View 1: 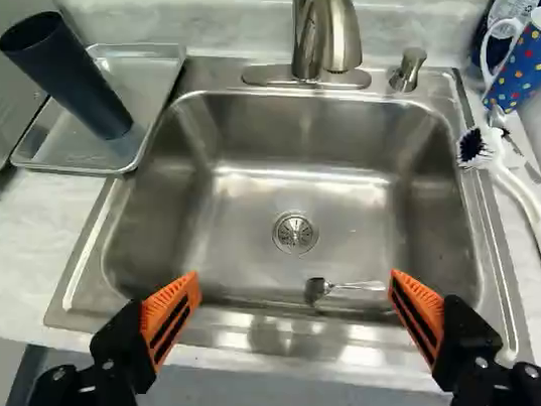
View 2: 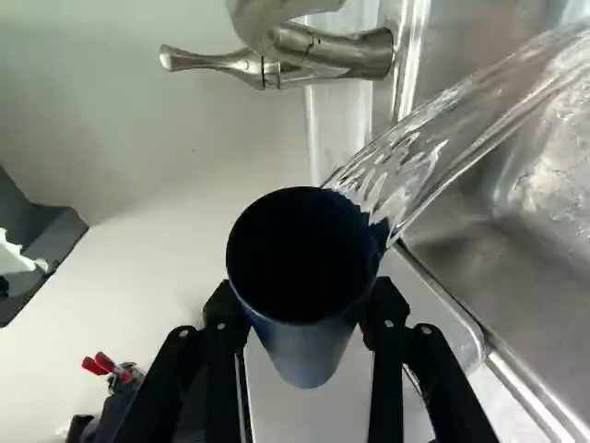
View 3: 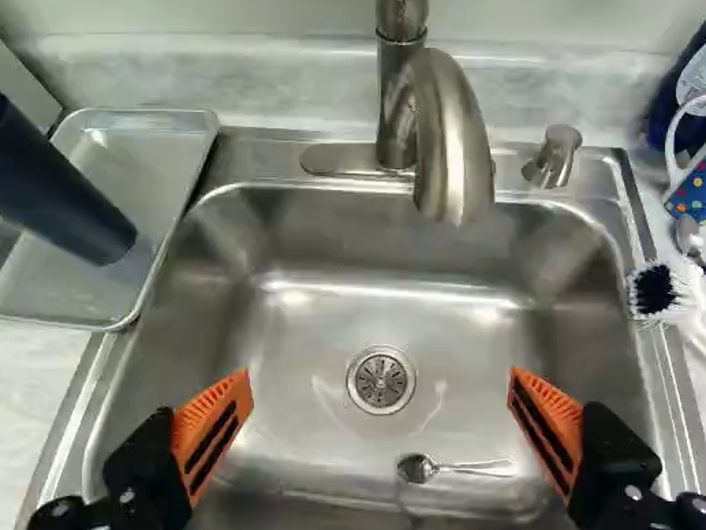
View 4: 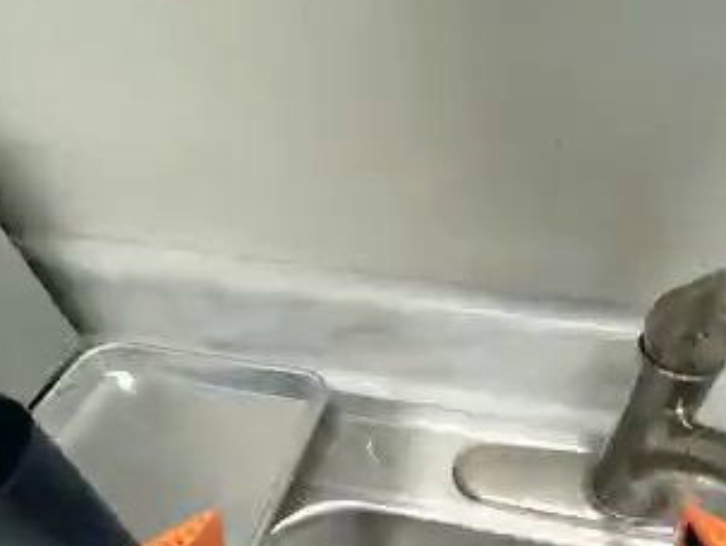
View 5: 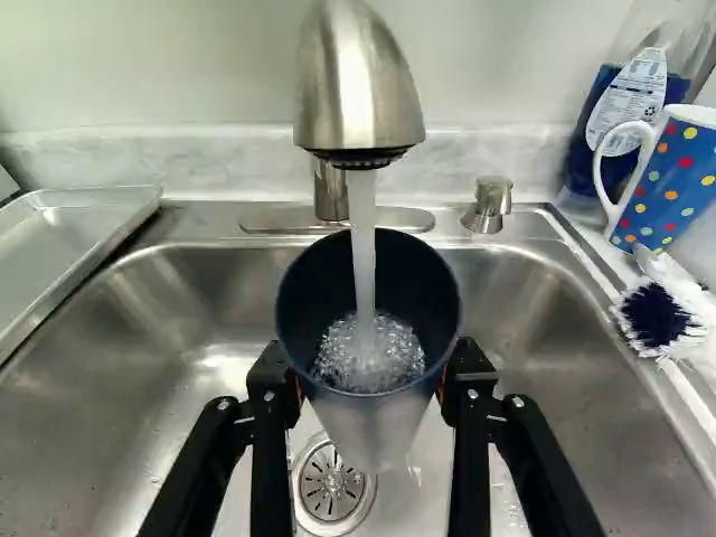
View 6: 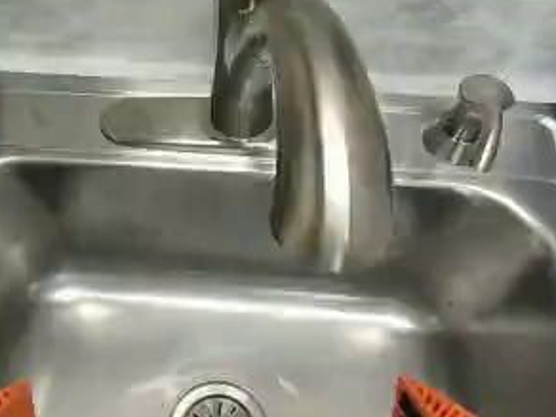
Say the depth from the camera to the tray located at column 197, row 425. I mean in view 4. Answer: It's roughly 502 millimetres from the lens.
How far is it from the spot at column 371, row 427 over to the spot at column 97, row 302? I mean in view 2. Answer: approx 641 millimetres
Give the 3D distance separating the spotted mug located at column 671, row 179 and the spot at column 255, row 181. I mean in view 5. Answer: Estimated: 492 millimetres.
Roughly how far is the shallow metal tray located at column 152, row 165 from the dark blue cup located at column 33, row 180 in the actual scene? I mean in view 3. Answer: That's roughly 193 millimetres.
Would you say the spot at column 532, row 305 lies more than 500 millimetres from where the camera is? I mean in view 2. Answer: No.
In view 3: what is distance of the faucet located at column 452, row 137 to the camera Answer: It's 196 millimetres away.
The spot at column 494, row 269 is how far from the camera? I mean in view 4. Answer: Looks like 437 millimetres.
